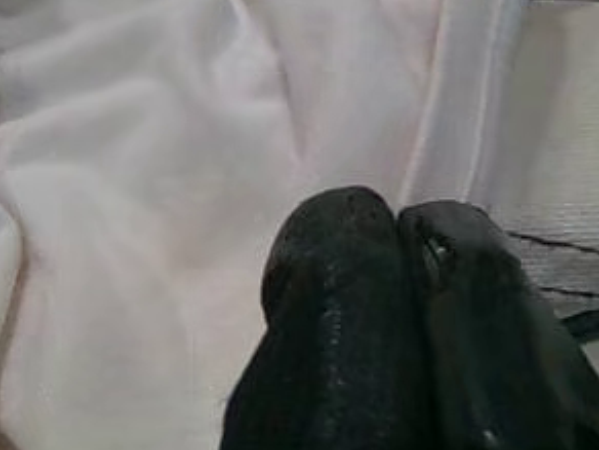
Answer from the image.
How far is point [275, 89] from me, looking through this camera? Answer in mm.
Its depth is about 133 mm.
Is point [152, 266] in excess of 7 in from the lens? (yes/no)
no
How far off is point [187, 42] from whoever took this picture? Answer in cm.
That's 14.2 cm.
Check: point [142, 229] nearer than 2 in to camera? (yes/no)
no
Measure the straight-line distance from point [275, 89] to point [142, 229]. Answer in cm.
Around 3.1 cm.
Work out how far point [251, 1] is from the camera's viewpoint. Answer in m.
Roughly 0.144 m from the viewpoint.
